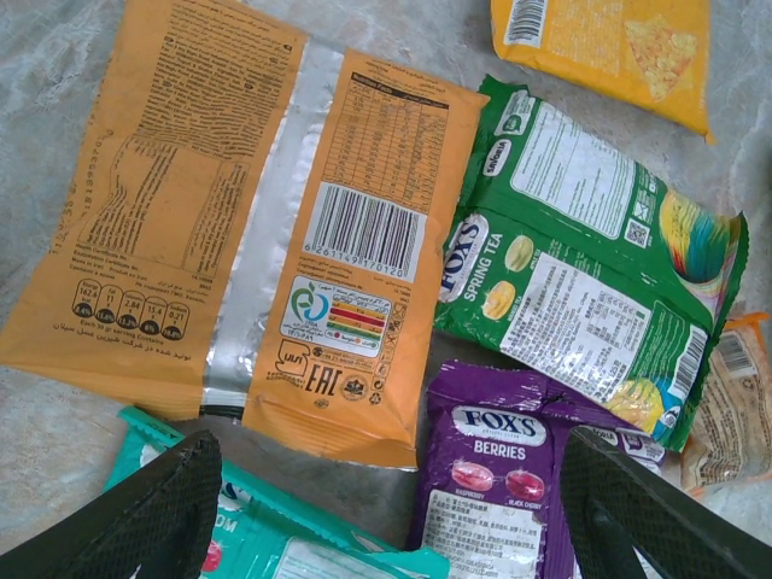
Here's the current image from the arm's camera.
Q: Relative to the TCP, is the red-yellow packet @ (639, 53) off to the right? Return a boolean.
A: true
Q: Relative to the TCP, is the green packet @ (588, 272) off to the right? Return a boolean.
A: true
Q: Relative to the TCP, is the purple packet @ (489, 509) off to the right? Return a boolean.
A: true
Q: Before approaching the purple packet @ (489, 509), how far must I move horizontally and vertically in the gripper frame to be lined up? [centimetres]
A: right by 4.2 centimetres; down by 9.6 centimetres
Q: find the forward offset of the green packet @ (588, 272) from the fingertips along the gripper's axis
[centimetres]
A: about 12.5 centimetres
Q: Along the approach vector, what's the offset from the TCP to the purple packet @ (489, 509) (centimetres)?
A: about 6.2 centimetres
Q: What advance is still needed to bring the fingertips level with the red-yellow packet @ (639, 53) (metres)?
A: about 0.204 metres
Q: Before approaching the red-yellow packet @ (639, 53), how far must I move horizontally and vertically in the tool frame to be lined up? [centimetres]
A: right by 13.0 centimetres; up by 7.1 centimetres
